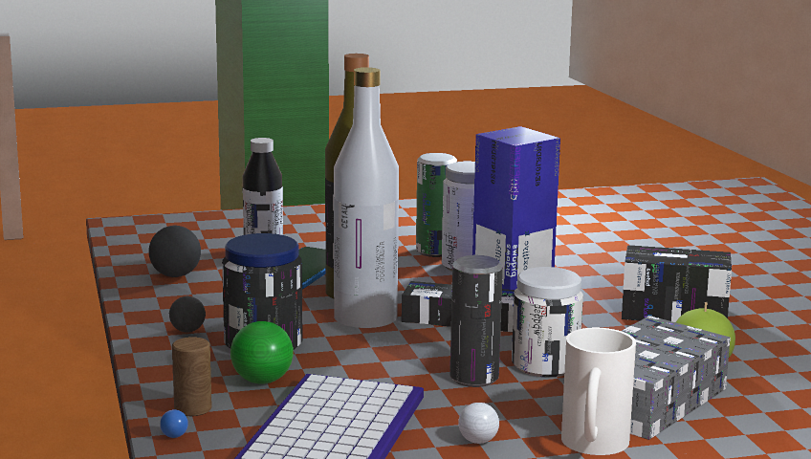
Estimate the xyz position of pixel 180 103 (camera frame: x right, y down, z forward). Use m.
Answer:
(-0.931, -0.520, 6.053)

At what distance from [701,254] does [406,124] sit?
401.9cm

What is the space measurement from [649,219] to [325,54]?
842 millimetres

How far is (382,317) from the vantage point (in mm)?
1730

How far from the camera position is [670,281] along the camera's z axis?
1.740m

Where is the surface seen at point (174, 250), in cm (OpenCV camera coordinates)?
(-29.2, 2.6, 185.2)

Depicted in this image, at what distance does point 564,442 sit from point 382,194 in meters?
0.397

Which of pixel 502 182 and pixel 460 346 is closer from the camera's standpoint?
pixel 460 346

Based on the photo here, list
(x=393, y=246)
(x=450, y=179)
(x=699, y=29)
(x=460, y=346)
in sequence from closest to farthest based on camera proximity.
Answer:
(x=460, y=346)
(x=393, y=246)
(x=450, y=179)
(x=699, y=29)

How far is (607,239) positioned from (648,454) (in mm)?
684

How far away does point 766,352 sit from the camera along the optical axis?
1.672 metres

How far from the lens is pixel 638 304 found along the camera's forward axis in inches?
69.14

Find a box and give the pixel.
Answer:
(674,282)

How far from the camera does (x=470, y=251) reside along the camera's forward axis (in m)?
1.904

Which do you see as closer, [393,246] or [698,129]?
[393,246]

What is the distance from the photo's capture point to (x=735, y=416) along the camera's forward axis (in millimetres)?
1504

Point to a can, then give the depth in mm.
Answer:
[475, 320], 1539 mm

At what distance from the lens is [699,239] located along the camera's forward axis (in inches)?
81.64

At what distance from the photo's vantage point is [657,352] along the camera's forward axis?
1.507 metres
